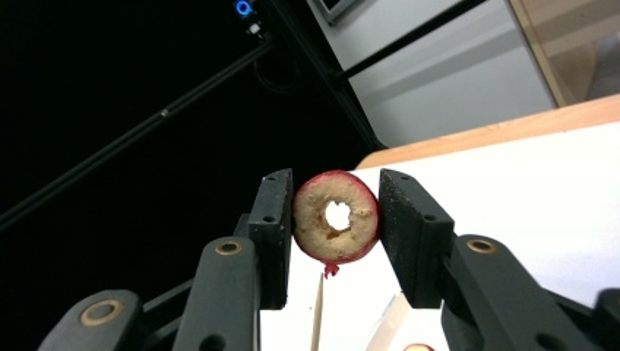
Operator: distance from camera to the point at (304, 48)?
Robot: The camera is 155.7 cm from the point at (304, 48).
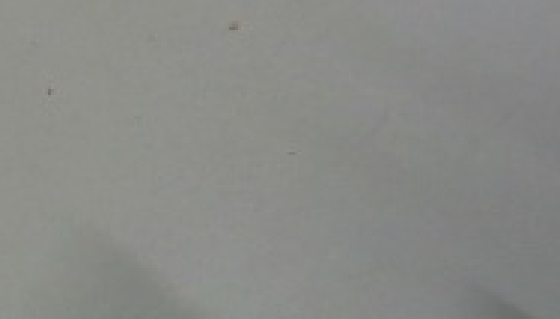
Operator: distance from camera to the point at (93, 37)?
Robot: The camera is 15.9 cm from the point at (93, 37).
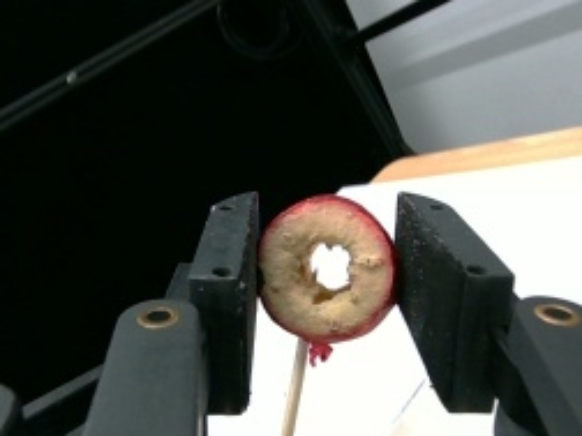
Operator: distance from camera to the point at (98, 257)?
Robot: The camera is 134.9 cm from the point at (98, 257).
